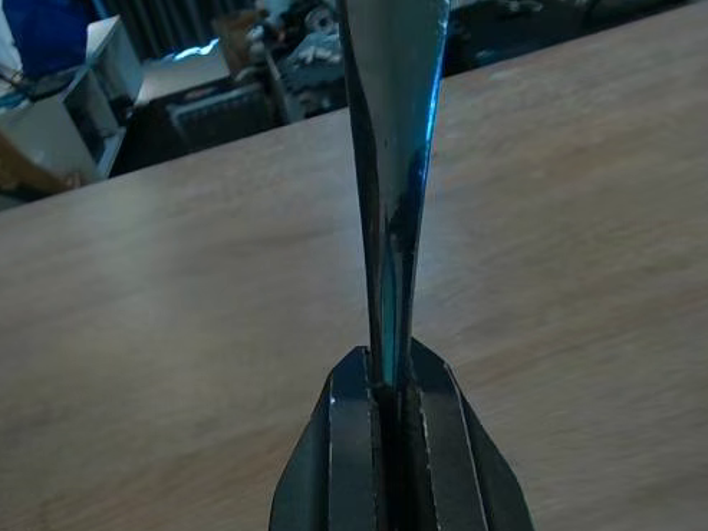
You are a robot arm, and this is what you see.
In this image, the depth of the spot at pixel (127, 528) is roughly 224 mm.
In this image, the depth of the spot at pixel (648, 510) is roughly 182 mm.
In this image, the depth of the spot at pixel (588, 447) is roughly 205 mm.
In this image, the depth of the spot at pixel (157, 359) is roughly 312 mm.
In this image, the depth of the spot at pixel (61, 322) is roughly 369 mm.
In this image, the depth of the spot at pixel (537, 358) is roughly 246 mm.
